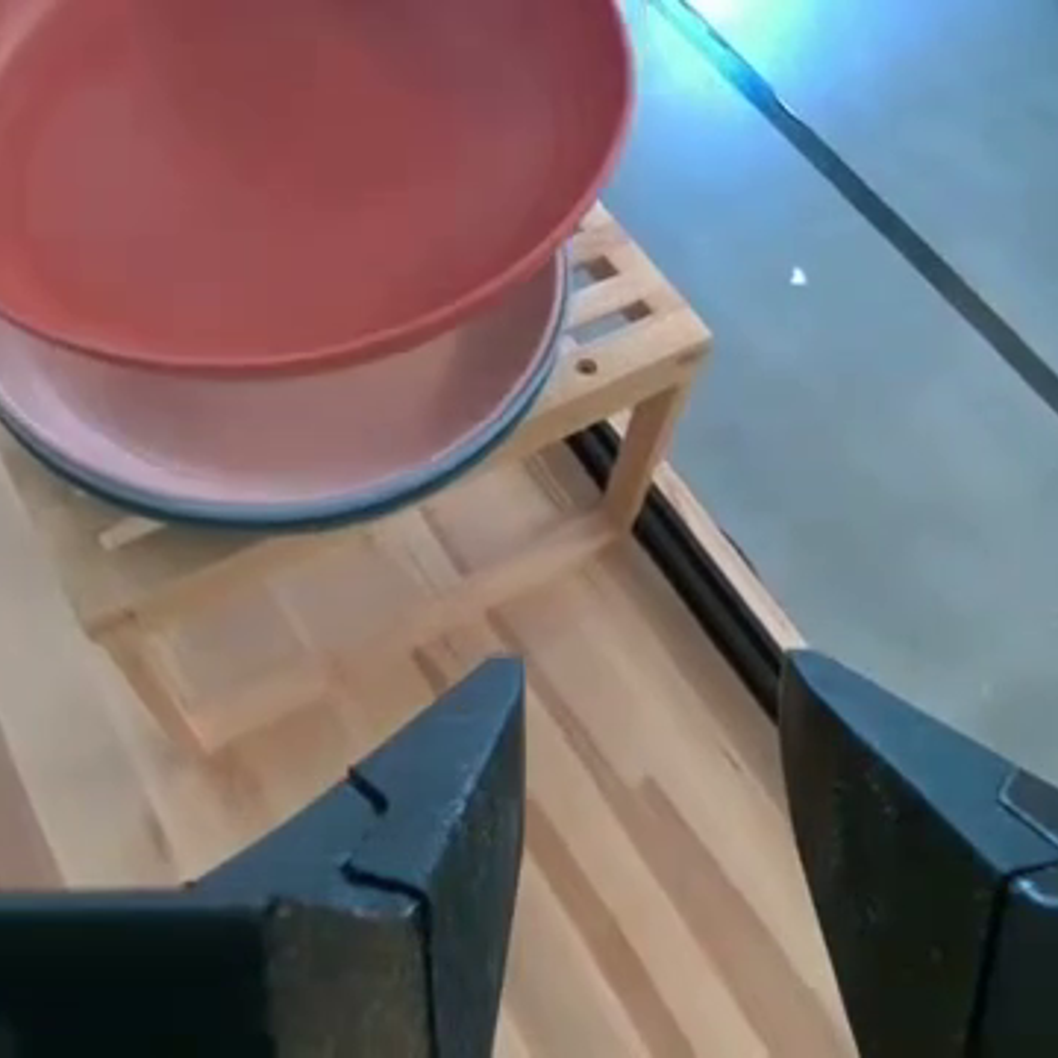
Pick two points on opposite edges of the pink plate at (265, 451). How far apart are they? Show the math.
True size ≈ 15.9 cm
Edge pixels: (2, 413), (539, 382)
Size in pixels = sqrt((539 - 2)^2 + (413 - 382)^2) = 538 px
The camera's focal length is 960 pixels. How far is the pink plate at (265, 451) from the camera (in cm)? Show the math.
Depth = focal length * true size / size in pixels = 960 * 15.9 / 538 = 28.4 cm
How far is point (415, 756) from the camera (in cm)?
7.7
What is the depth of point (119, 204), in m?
0.286
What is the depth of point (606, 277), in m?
0.401
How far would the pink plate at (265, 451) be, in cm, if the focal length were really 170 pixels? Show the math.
Depth = focal length * true size / size in pixels = 170 * 15.9 / 538 = 5.0 cm
